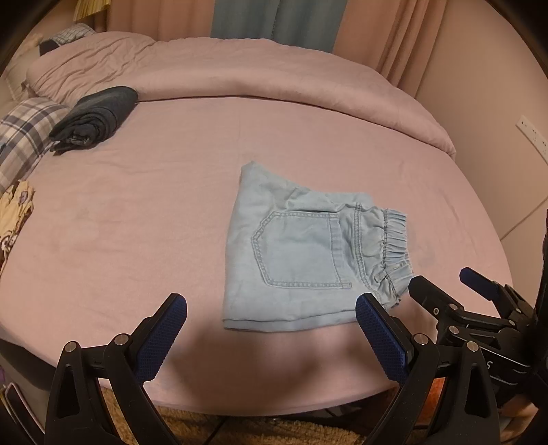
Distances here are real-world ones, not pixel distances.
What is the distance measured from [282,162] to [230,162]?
0.294ft

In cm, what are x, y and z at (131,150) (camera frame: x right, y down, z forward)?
(-28.7, -15.8, 32.6)

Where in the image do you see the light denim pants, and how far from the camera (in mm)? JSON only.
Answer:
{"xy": [308, 257], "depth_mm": 235}

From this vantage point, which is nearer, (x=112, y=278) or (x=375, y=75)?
(x=112, y=278)

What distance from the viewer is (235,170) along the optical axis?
0.324 metres

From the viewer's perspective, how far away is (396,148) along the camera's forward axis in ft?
1.561

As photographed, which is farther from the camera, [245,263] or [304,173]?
[304,173]

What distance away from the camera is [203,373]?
16.3 cm

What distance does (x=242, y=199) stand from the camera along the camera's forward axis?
0.243 metres

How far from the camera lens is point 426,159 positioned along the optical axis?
1.611 ft

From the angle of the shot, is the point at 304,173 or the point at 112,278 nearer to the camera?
the point at 112,278

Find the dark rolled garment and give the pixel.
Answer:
[96,118]

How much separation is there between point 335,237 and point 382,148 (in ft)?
1.194

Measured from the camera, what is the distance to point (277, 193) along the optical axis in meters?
0.253

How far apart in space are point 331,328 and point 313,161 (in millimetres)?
287

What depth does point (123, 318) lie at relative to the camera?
0.173 m

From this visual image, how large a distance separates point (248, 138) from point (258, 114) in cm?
11.7

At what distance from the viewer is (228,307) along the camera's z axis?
0.597ft

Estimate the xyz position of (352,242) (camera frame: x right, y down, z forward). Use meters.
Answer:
(0.097, 0.016, 0.244)
